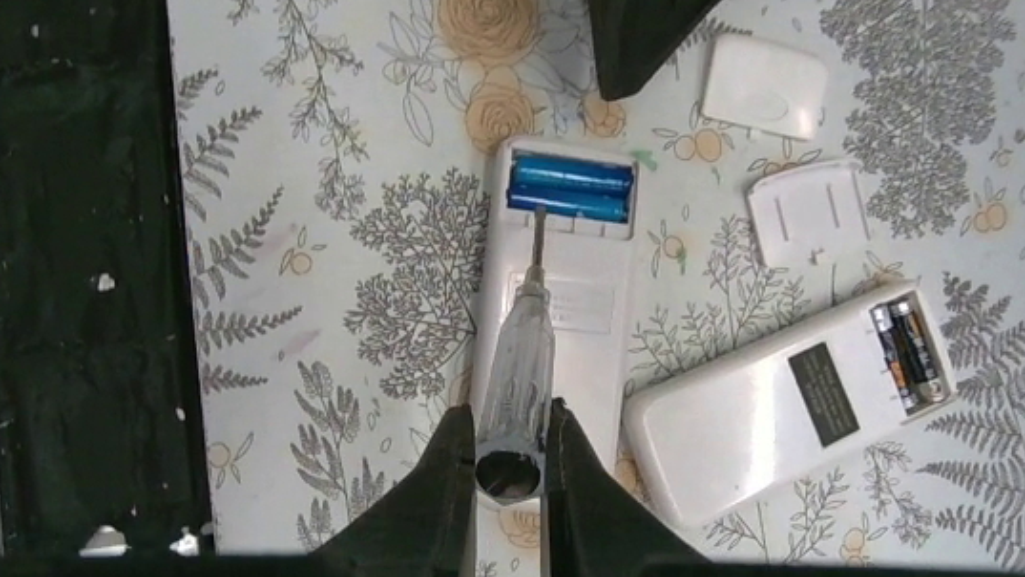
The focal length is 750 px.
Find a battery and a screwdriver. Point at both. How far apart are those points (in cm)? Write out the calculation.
Battery: at (922, 367), depth ≈ 29.3 cm
Screwdriver: at (510, 448), depth ≈ 12.6 cm
Gap across the image ≈ 16.0 cm
Depth gap = 29.3 - 12.6 = 16.7 cm
Total distance = sqrt(gap across the image^2 + depth gap^2) = sqrt(16.0^2 + 16.7^2) = 23.1 cm
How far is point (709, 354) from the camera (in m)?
0.293
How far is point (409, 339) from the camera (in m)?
0.274
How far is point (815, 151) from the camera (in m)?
0.302
